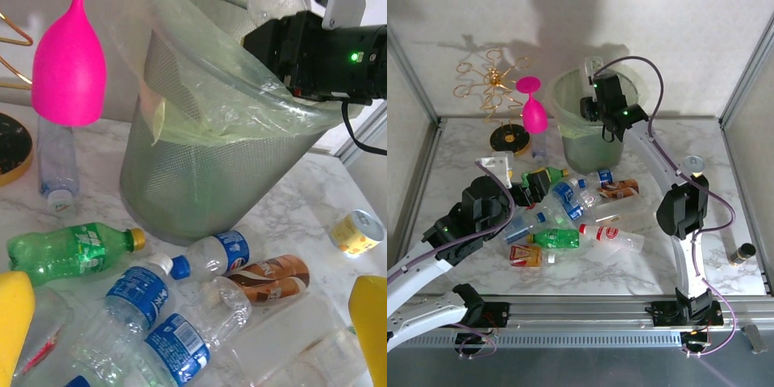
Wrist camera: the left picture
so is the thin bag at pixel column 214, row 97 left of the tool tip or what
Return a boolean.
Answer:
false
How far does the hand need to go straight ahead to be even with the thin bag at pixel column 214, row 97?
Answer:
approx. 8.3 inches
